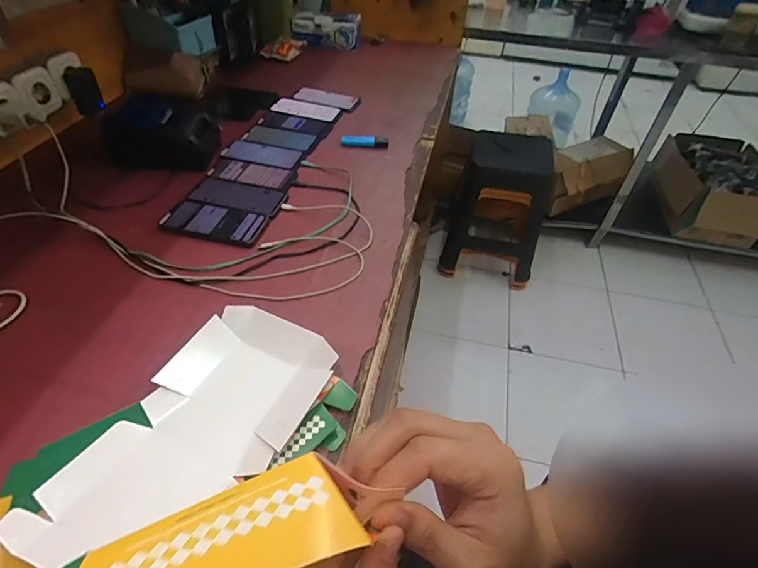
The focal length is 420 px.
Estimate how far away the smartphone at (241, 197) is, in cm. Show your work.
Edges: (194, 188), (280, 205)
Real span across the view ≈ 15.9 cm
Span in pixels = √((280 − 194)² + (205 − 188)²) = 88 px
Depth = focal length × real span / span in pixels = 420 × 15.9 / 88 = 75.9 cm
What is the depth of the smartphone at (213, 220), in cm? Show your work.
Edges: (167, 213), (262, 232)
Real span across the view ≈ 16.5 cm
Span in pixels = √((262 − 167)² + (232 − 213)²) = 97 px
Depth = focal length × real span / span in pixels = 420 × 16.5 / 97 = 71.4 cm
